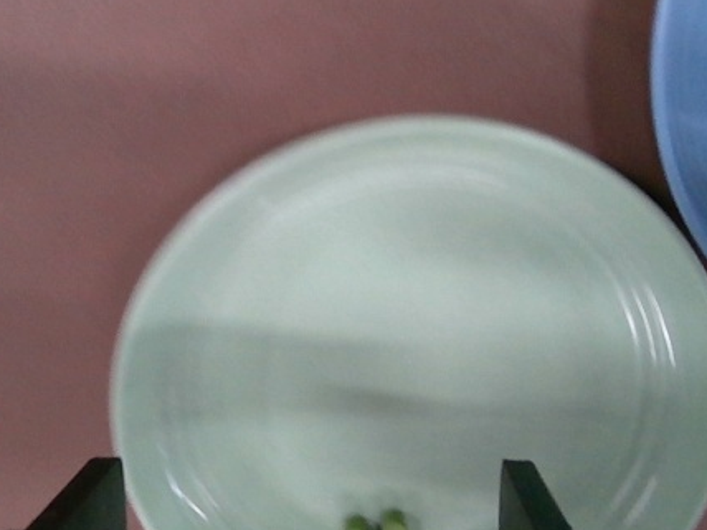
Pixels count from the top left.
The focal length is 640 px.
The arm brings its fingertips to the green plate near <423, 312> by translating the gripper 3.4 centimeters right, 3.8 centimeters up and 5.7 centimeters forward.
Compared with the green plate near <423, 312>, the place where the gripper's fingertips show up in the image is lower.
